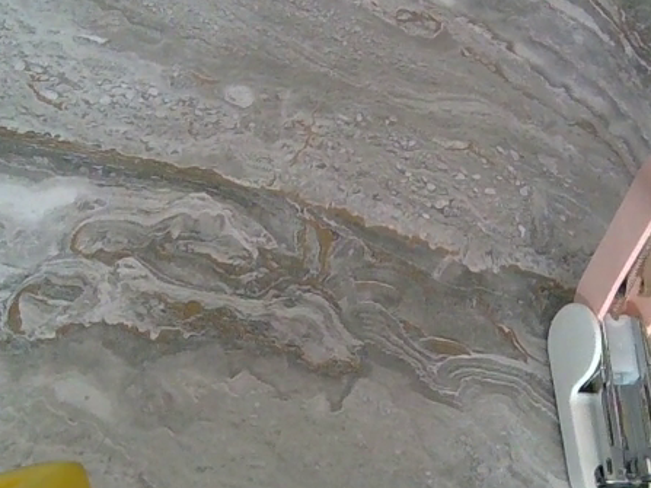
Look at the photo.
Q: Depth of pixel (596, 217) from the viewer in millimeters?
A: 224
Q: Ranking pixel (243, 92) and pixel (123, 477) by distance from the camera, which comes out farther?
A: pixel (243, 92)
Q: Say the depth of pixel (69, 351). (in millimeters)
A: 157
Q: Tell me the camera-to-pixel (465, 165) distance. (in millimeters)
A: 221
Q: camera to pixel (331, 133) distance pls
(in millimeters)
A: 214
